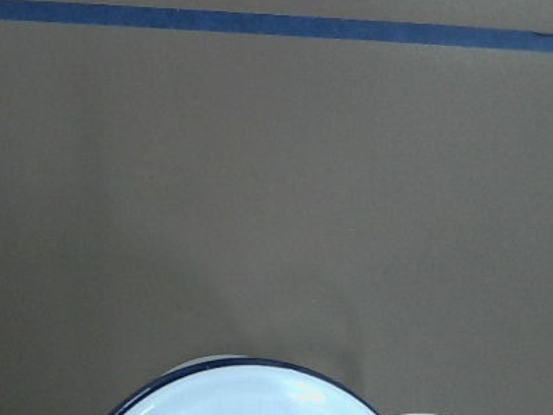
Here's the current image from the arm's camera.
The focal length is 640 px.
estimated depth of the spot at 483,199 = 0.308 m
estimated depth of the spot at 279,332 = 0.288 m
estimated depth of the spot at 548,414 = 0.297 m
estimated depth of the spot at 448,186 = 0.307 m
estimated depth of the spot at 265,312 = 0.288 m
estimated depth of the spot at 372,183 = 0.303 m
